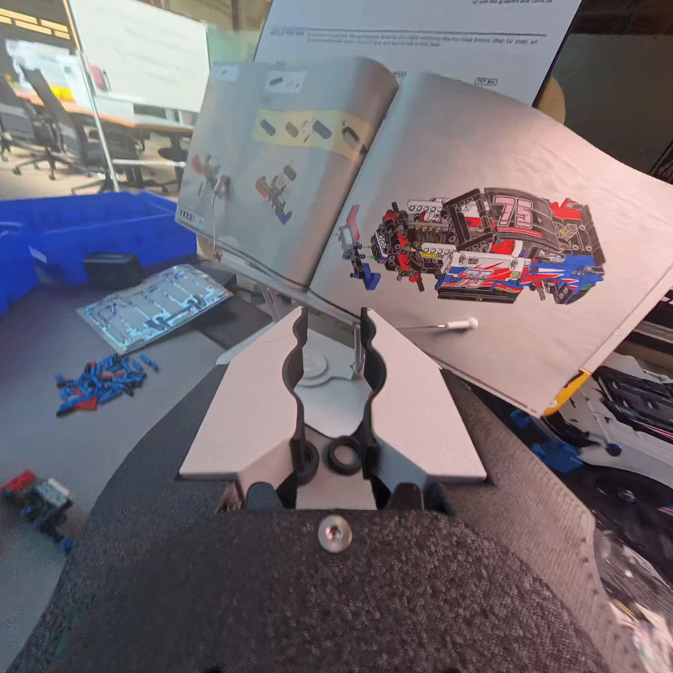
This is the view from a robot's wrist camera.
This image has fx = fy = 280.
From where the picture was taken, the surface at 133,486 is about 0.060 m away.
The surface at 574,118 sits 2.475 m from the camera.
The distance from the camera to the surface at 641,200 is 0.204 m.
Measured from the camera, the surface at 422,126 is 0.216 m away.
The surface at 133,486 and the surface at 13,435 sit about 0.378 m from each other.
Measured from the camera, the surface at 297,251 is 0.260 m away.
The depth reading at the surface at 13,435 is 0.292 m.
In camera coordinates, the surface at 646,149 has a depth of 2.309 m.
